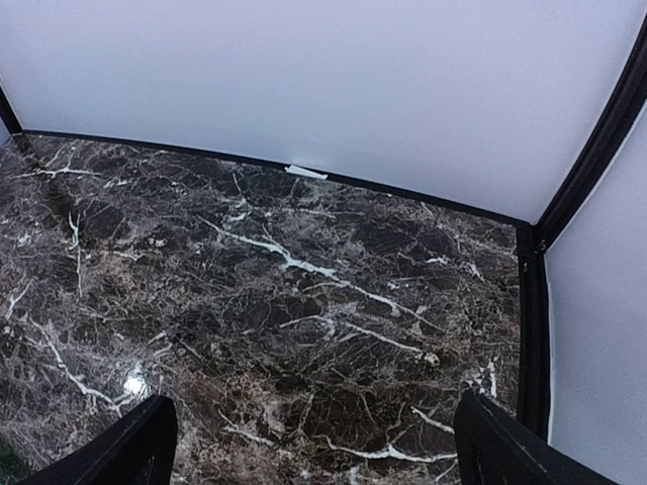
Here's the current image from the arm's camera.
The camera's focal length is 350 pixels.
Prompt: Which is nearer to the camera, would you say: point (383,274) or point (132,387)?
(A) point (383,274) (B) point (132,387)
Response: B

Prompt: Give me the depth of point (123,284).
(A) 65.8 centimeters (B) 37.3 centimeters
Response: B

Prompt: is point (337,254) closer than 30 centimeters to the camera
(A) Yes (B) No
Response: B

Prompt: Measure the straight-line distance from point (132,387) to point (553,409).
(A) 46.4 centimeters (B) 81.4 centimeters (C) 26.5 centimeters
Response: A

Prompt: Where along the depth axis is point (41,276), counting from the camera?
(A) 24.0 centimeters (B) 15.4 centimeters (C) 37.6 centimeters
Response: C

